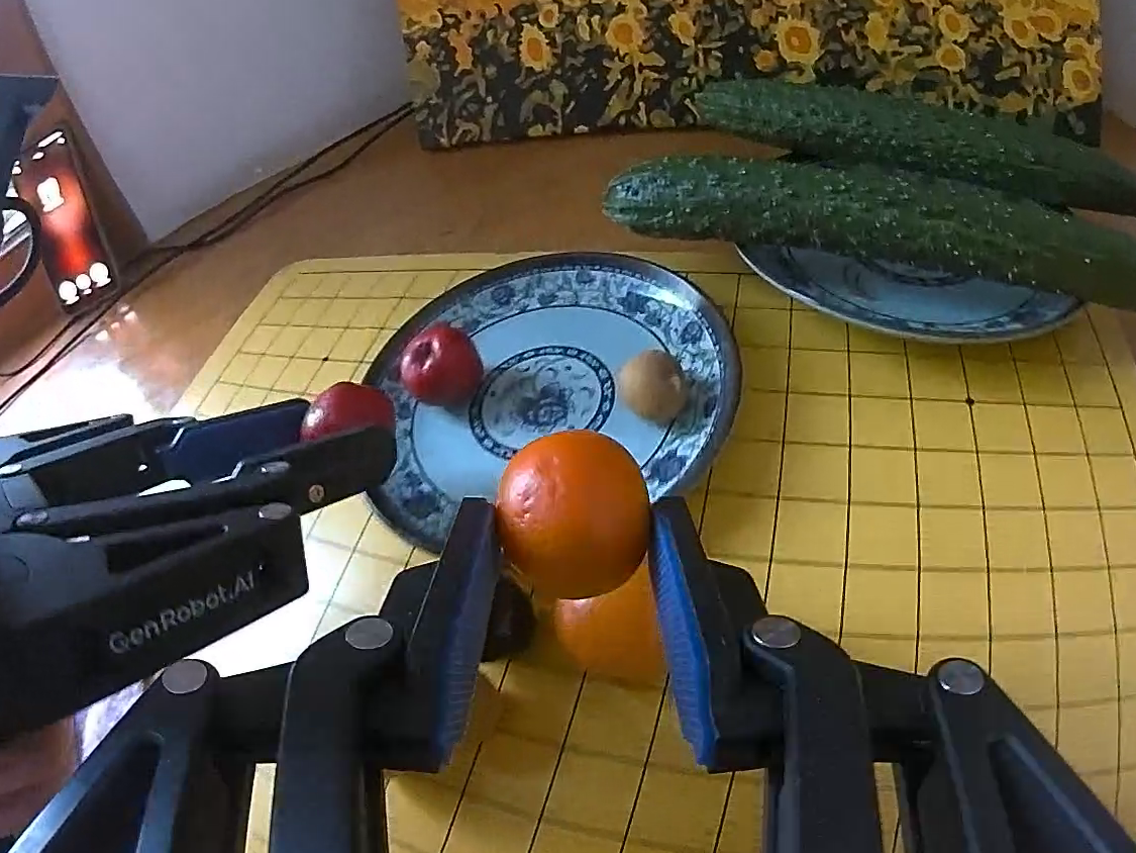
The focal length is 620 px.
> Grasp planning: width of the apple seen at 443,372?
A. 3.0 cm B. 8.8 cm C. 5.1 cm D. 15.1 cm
A.
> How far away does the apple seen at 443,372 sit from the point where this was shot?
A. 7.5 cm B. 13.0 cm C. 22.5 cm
C.
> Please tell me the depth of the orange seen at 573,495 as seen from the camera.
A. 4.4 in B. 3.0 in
A.
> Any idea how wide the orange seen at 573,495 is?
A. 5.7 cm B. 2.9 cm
B.
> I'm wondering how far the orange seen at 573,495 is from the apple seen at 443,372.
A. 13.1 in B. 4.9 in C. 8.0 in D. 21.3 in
B.
